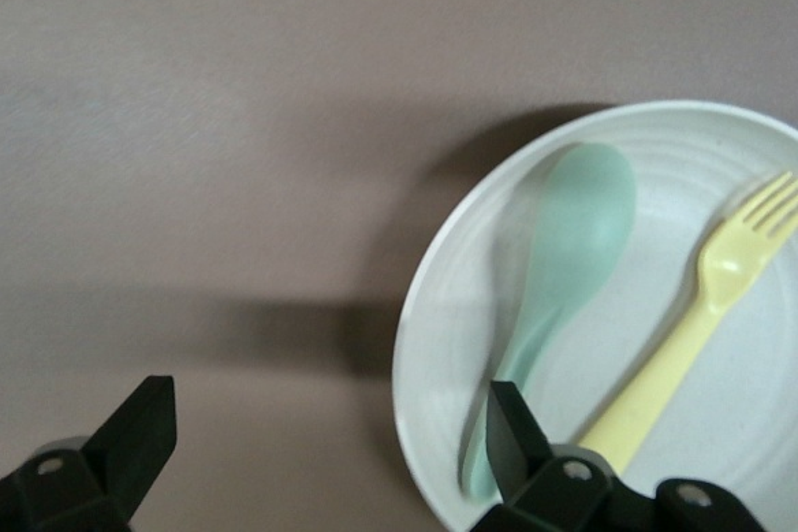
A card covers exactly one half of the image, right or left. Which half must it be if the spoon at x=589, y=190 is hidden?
Right.
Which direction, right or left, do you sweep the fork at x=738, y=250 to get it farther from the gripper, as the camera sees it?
Right.
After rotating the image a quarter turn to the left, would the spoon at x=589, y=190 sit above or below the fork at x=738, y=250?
Below.
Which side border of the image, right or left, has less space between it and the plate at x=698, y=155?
Right.
